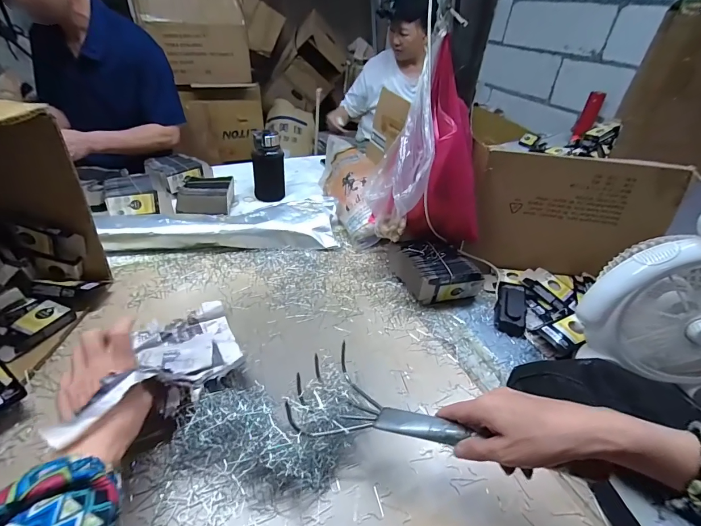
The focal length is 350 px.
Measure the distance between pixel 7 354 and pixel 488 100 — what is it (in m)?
2.370

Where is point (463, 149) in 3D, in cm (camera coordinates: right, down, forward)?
(19.2, -19.3, 59.8)

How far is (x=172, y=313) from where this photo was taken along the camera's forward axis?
23.45 inches

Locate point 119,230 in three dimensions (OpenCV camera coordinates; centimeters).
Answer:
(-45.7, -6.4, 69.9)

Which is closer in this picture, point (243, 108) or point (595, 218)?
point (595, 218)

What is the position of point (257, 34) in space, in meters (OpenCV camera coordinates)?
(-0.640, -1.566, 2.424)

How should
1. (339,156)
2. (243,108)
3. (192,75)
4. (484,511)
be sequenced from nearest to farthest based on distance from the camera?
(484,511), (339,156), (192,75), (243,108)

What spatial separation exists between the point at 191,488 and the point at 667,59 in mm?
1388

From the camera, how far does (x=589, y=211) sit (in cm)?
67.2

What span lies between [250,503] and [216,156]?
197.2 cm

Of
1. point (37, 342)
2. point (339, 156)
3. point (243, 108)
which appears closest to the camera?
point (37, 342)

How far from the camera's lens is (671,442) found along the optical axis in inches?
9.51

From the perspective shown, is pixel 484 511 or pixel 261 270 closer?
pixel 484 511

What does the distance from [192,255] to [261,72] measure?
2.242 meters

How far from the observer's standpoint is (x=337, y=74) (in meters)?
2.414

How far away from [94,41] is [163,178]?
19.20 inches

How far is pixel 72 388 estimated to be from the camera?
1.175ft

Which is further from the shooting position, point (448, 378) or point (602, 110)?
point (602, 110)

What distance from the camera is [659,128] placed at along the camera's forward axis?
3.478ft

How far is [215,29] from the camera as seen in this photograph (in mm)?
1870

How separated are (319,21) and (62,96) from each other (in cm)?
178.0

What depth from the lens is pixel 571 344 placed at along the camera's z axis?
22.21 inches

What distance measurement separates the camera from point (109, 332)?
14.96 inches
